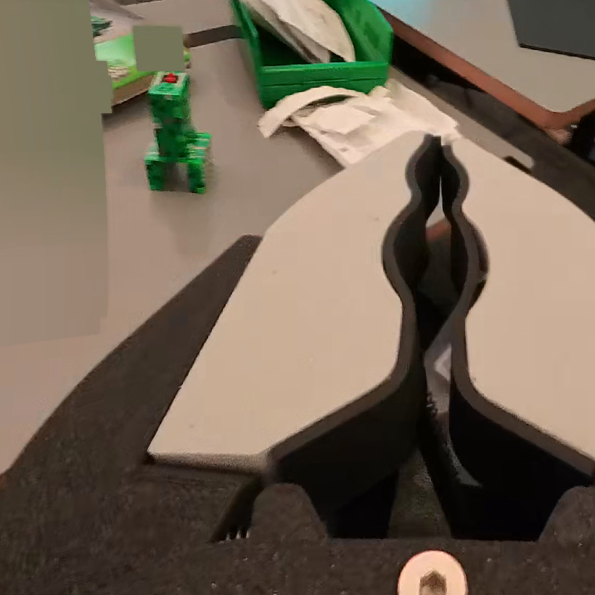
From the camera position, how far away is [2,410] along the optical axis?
599mm

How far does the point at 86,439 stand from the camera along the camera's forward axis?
77 mm

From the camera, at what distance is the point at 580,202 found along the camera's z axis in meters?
1.767

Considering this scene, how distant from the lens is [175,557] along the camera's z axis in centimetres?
6.5

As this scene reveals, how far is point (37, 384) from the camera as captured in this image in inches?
24.20

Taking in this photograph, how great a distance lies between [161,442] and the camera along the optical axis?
7.4cm

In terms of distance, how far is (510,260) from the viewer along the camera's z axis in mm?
85
